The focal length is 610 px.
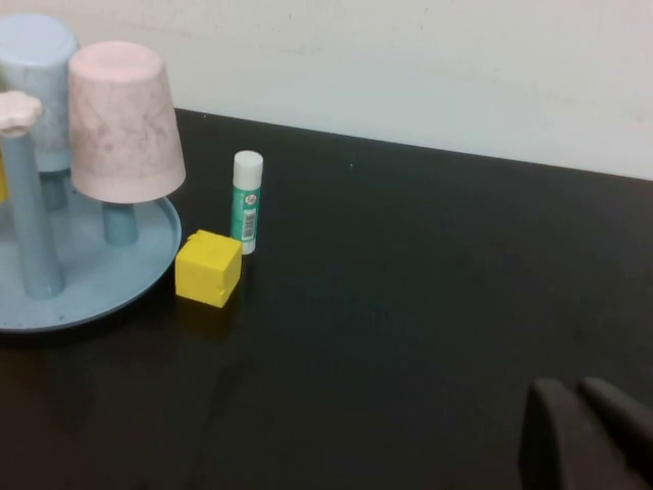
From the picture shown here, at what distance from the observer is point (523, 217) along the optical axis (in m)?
0.518

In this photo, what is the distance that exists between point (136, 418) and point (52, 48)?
0.669 ft

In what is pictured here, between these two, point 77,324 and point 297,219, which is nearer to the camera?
point 77,324

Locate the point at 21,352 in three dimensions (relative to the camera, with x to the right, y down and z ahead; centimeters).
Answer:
(-16.4, 5.6, 34.4)

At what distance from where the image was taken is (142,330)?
0.369m

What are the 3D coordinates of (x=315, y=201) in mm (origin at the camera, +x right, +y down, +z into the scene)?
(-2, -40, 491)

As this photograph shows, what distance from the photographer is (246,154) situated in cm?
38.9

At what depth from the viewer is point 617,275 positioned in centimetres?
48.0

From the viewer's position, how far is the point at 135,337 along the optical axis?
36.4cm

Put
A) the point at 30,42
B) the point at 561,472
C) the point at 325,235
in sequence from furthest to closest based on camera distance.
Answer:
the point at 325,235 > the point at 30,42 > the point at 561,472

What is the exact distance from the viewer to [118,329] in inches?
14.43

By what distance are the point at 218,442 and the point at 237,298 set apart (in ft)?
0.340

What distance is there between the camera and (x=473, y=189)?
539mm

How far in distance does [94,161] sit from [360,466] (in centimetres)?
22.3

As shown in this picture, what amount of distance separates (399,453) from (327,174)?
0.855 feet

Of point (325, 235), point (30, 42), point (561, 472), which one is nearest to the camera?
point (561, 472)

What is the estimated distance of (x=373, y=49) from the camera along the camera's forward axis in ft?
1.766

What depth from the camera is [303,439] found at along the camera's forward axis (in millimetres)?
332

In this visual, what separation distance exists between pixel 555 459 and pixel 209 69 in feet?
1.721

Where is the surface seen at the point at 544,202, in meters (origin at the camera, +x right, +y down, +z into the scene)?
(0.197, -0.043, 0.541)

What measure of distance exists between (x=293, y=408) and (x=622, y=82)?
41.7 centimetres

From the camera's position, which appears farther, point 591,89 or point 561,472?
point 591,89

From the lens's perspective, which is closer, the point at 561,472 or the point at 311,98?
the point at 561,472
